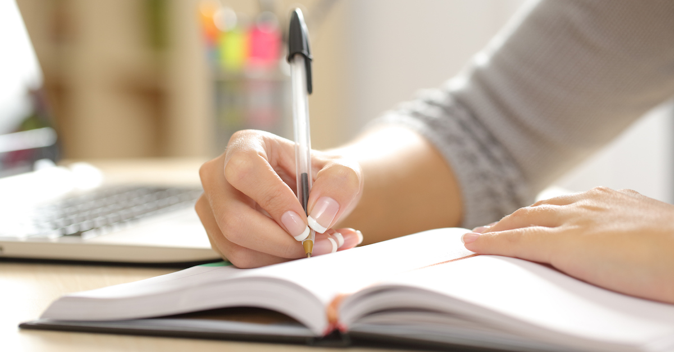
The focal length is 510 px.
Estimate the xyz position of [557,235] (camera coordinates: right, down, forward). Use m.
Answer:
(0.14, 0.04, 0.32)

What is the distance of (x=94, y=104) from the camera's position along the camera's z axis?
6.12ft

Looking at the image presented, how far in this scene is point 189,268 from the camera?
14.6 inches

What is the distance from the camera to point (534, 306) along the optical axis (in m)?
0.25

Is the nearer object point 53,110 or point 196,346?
point 196,346

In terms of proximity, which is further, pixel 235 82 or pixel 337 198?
pixel 235 82

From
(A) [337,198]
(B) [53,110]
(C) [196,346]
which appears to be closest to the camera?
(C) [196,346]

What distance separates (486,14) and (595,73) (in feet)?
4.47

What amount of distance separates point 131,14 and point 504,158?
1658 mm

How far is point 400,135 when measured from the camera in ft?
2.16

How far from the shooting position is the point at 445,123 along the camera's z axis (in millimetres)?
681

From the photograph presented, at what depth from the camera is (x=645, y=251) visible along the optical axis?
0.29 metres

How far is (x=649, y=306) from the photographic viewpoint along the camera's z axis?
27 cm

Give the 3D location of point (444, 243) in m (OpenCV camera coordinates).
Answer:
(0.08, 0.05, 0.38)

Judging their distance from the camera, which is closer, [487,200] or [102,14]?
[487,200]

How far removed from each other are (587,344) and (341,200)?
192mm

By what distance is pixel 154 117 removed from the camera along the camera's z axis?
6.64 feet

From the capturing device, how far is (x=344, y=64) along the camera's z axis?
2.14m

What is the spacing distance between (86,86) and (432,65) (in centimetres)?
130

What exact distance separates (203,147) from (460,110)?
1.50 metres

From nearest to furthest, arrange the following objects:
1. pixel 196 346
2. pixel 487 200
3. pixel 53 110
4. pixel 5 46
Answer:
1. pixel 196 346
2. pixel 487 200
3. pixel 5 46
4. pixel 53 110

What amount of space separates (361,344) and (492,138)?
495 millimetres

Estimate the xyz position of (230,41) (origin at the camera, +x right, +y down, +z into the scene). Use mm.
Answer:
(-390, -493, 1863)
